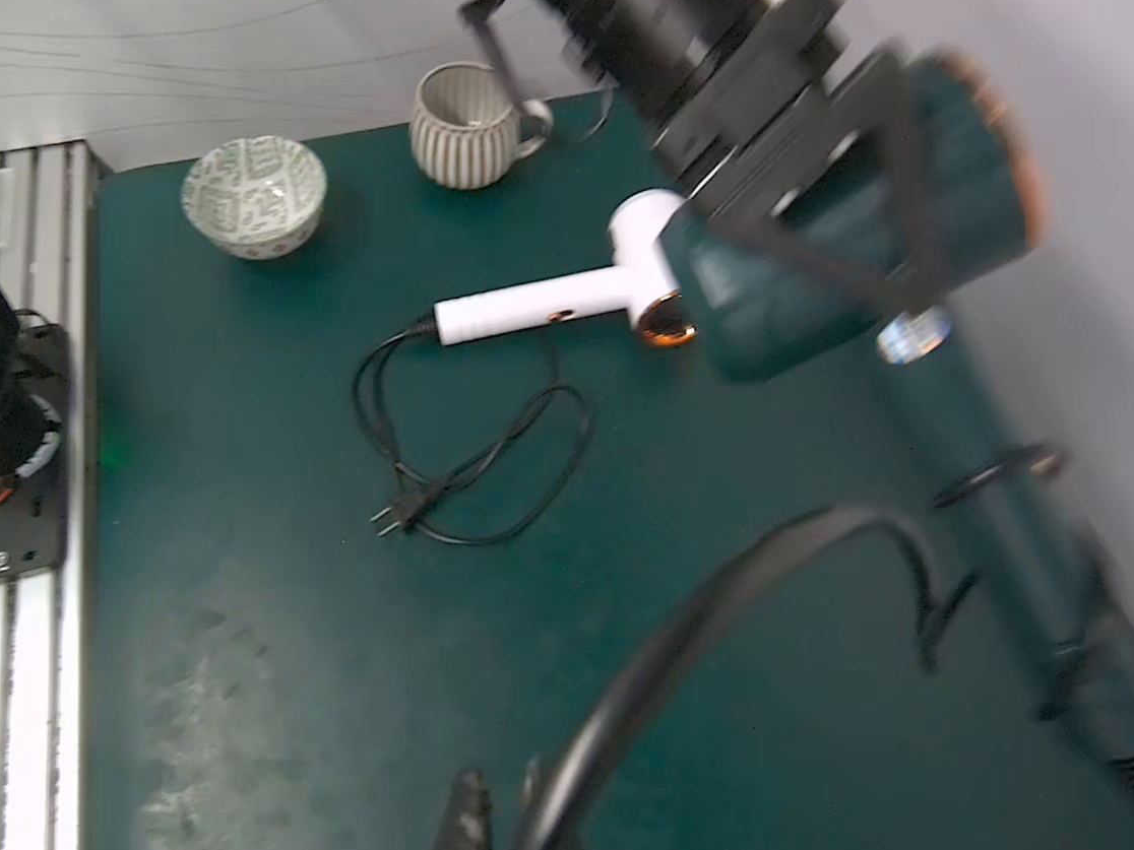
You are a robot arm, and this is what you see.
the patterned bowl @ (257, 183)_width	5 inches.
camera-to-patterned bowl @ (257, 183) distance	25 inches.
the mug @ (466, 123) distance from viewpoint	26 inches.
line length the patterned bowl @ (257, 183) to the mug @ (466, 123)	8 inches.
